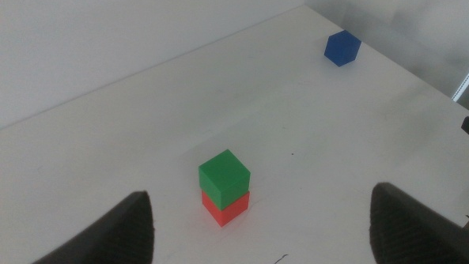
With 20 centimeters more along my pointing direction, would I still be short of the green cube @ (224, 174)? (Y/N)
Y

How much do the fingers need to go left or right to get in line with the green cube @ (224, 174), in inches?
left by 1.6

